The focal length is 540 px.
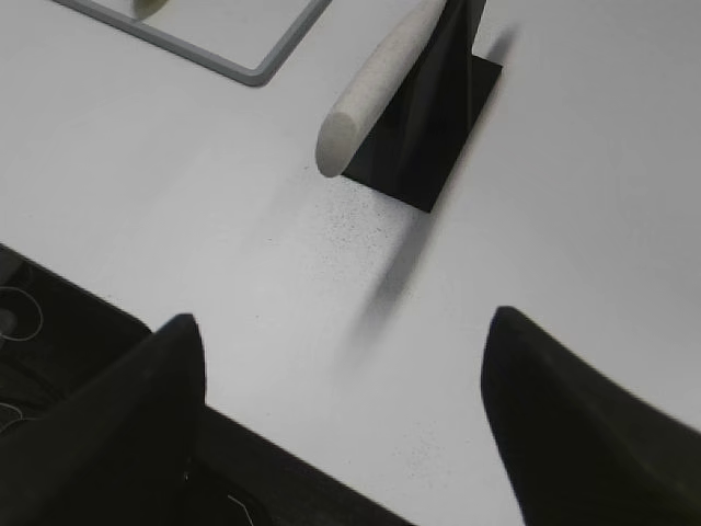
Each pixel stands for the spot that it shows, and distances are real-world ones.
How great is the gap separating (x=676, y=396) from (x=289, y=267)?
0.253m

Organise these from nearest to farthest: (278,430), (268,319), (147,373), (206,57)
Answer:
(147,373) < (278,430) < (268,319) < (206,57)

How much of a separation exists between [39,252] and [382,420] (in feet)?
0.824

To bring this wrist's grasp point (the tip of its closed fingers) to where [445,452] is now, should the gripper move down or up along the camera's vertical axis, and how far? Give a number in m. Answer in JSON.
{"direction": "down", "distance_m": 0.096}

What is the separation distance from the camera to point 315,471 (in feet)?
1.003

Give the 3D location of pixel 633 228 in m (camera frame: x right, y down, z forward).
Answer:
(0.198, -0.010, 0.381)

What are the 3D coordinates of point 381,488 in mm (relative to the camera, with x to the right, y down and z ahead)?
(16, 137, 303)

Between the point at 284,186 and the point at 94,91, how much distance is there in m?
0.174

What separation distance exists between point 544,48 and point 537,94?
2.04 inches

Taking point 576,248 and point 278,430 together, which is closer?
point 278,430

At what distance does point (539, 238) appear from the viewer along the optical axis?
0.376 m

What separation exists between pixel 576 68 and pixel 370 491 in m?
0.362

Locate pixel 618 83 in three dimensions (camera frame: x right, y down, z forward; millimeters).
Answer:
(216, -129, 440)

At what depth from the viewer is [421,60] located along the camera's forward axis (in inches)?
11.27

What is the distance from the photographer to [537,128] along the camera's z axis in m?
0.418

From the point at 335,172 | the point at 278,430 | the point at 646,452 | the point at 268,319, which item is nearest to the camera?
the point at 646,452

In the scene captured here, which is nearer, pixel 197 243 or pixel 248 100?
pixel 197 243

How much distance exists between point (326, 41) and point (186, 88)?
0.123m

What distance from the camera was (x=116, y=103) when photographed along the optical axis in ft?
1.375

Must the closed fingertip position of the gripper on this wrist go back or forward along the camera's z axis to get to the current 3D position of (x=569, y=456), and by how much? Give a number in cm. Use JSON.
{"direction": "back", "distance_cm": 3.8}

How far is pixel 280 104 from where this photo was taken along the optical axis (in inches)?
16.69

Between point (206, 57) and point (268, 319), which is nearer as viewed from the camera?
point (268, 319)

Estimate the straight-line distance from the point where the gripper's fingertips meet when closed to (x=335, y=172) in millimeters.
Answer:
139

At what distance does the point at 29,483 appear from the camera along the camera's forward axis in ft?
0.204

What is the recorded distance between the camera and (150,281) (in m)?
0.355

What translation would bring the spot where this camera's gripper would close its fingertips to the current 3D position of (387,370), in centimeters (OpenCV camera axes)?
(2.3, 5.4, 21.1)

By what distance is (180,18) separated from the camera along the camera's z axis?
45.5cm
